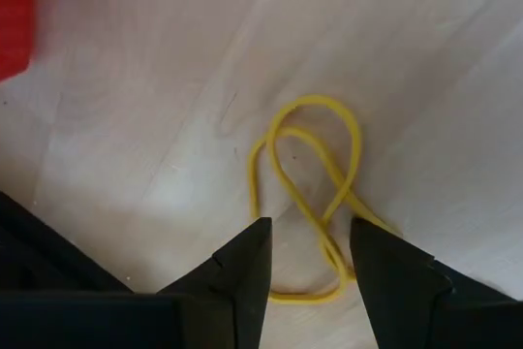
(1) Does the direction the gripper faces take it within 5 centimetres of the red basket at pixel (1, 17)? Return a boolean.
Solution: False
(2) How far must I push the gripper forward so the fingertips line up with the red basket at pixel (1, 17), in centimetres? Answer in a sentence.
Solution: The red basket at pixel (1, 17) lies ahead of the gripper tips, along the gripper axis, by 1.1 centimetres.
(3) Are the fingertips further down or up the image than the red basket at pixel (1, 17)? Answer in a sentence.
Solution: In the image, the fingertips appear further down.
